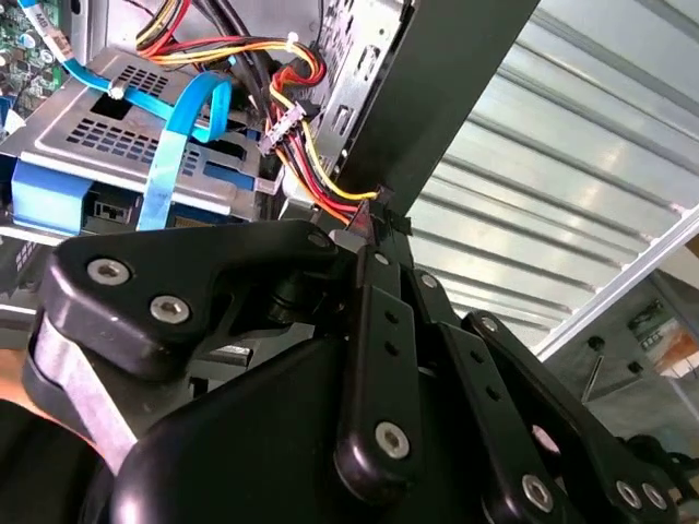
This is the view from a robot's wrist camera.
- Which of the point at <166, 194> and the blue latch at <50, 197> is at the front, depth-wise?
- the point at <166, 194>
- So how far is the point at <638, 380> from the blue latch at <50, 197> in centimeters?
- roughly 282.2 centimeters
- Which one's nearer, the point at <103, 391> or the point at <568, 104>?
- the point at <103, 391>
